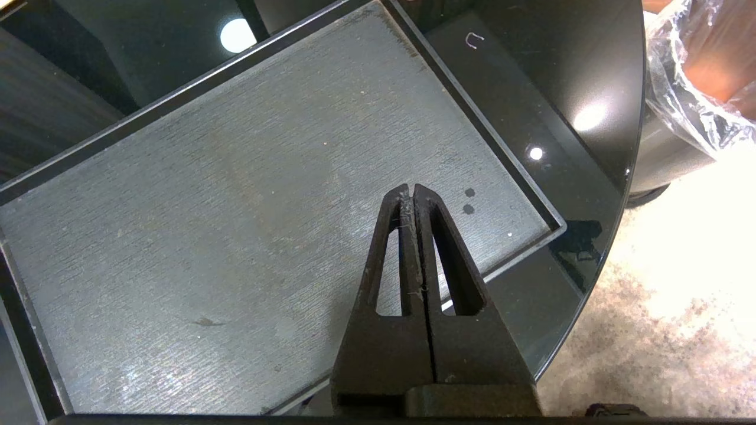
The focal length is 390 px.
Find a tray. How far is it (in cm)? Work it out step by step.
Pixel: (187, 229)
Edges: (26, 362), (479, 112)
Size in the image = sqrt((479 - 26)**2 + (362 - 112)**2) = 517 px
Actual size ~ 35.7 cm
Distance = focal length * actual size / size in the image = 390 * 35.7 / 517 = 26.9 cm
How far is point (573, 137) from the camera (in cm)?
29.0
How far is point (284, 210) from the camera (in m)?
0.282
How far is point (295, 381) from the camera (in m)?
0.255
